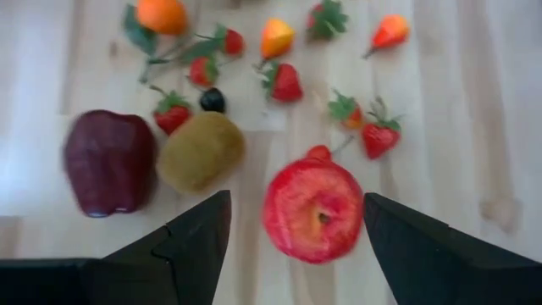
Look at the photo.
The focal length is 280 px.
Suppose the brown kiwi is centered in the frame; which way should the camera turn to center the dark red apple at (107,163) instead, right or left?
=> Left.
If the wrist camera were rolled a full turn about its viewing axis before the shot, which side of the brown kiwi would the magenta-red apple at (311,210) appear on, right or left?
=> Right.
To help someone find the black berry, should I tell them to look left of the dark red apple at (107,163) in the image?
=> No.
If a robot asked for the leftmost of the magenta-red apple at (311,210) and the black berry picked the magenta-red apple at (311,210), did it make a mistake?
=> Yes.
